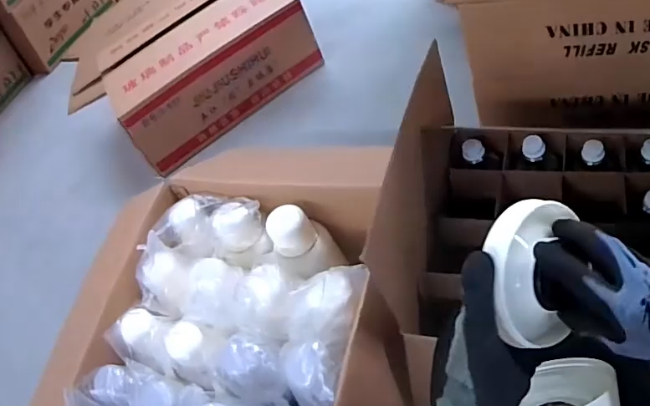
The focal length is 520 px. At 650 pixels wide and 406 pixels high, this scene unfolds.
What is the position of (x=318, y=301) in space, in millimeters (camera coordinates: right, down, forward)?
(-14, 160, 825)

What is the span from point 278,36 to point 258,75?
0.459 ft

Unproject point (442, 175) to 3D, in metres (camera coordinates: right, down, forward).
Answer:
(0.221, -0.052, 0.951)

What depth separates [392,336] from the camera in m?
0.838

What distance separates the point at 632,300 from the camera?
0.333 metres

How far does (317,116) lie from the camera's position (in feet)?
5.066

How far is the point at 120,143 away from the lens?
80.49 inches

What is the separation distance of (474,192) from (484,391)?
2.027ft

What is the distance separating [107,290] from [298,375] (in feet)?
1.536

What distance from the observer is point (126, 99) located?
1.512 m

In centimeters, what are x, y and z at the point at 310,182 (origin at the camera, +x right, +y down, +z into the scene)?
(-3.2, -4.4, 112.5)

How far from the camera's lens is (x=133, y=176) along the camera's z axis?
77.67 inches

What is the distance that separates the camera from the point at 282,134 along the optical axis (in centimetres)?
152.4

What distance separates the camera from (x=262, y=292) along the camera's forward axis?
2.829 ft

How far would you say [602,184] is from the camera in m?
0.837
